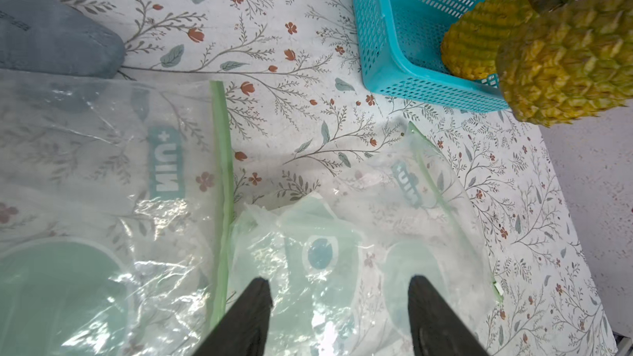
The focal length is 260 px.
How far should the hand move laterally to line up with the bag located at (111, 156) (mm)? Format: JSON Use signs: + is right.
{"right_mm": -194}

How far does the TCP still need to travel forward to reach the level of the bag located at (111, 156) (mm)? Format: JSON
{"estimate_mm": 126}

